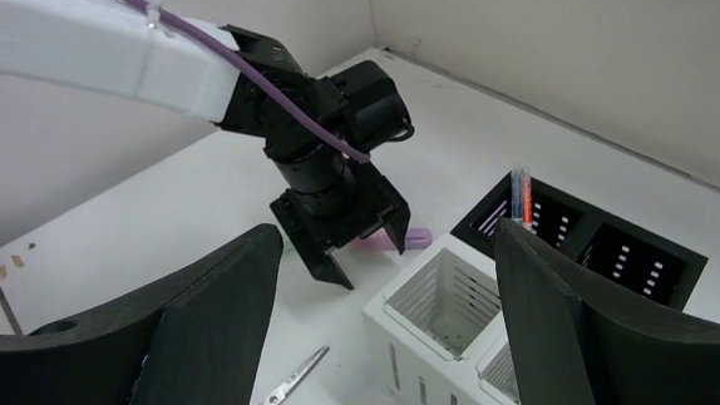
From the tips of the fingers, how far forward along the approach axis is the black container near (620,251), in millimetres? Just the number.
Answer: 146
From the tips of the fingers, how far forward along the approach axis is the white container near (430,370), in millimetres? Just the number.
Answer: 36
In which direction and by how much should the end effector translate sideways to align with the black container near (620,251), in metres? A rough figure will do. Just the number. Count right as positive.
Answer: 0.20
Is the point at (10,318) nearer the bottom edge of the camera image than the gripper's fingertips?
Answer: yes
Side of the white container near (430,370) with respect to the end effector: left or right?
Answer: right
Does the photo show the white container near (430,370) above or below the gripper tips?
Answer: below
